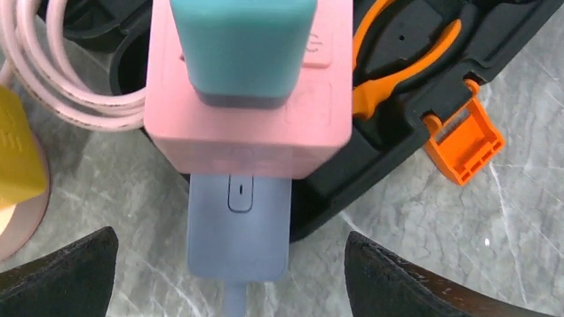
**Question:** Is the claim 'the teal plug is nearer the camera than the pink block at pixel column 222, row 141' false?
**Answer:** no

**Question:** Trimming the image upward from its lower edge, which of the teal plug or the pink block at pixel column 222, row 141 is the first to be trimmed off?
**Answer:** the pink block

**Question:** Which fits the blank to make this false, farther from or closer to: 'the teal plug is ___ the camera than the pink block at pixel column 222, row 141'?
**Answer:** farther from

